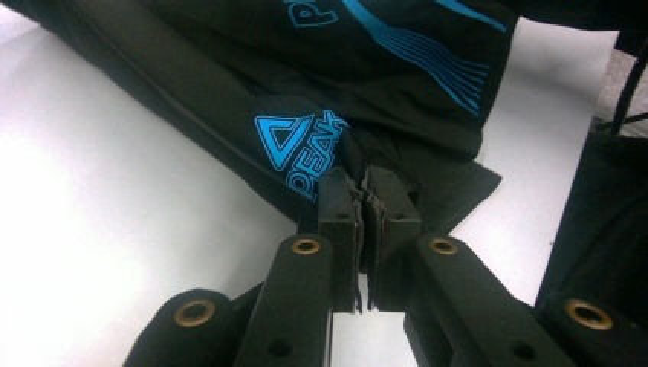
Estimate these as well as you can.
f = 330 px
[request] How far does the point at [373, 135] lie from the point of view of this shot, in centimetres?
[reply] 22.7
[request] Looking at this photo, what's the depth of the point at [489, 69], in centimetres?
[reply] 26.7
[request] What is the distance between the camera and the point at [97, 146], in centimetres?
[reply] 21.7
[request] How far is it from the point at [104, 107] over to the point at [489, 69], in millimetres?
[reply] 293
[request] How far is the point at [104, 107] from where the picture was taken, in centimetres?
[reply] 23.2
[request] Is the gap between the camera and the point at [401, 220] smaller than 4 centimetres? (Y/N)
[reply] N
